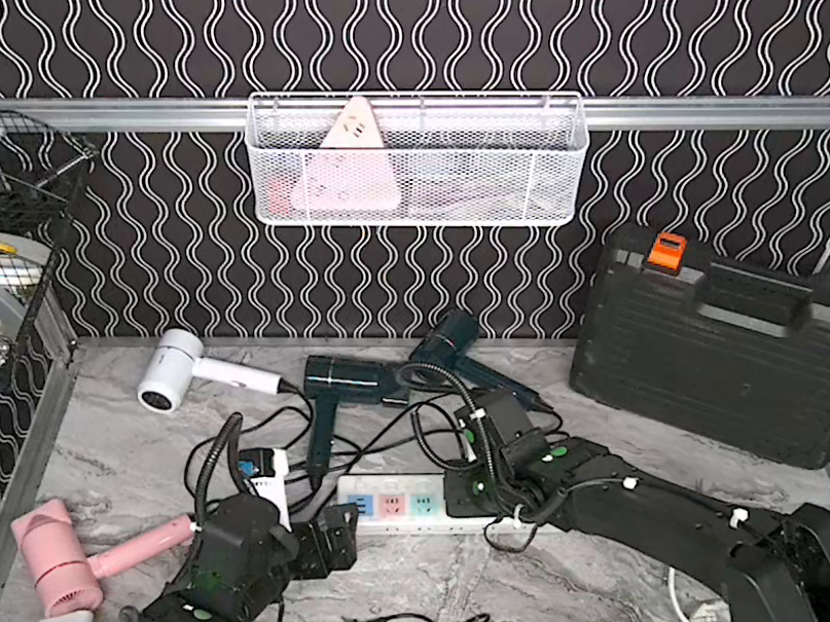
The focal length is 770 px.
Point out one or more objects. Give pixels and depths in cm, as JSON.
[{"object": "black plastic tool case", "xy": [782, 369], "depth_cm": 95.2}]
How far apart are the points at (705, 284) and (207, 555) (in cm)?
66.8
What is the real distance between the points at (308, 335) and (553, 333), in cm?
40.6
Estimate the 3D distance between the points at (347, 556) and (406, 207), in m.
0.420
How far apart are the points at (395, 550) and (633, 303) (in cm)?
43.7
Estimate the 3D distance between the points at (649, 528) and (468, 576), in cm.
41.4
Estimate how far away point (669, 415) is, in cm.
109.1
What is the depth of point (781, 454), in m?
1.065
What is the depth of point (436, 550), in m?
1.006
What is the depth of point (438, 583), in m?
0.969
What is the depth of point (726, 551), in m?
0.531
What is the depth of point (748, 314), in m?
0.940
